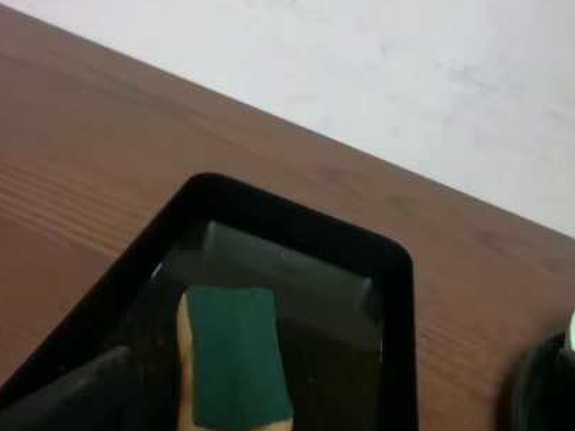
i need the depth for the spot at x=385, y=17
About 527 mm.

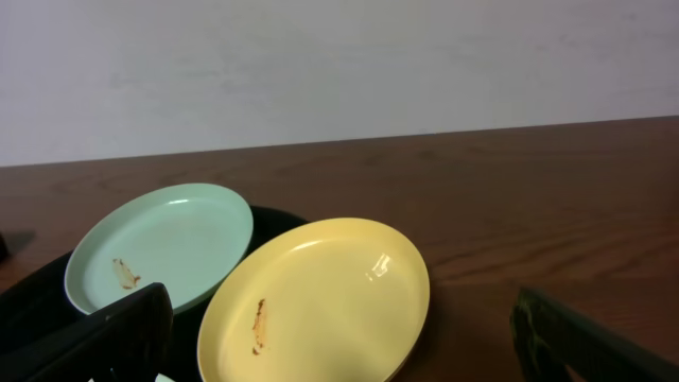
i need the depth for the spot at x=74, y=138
About 648 mm.

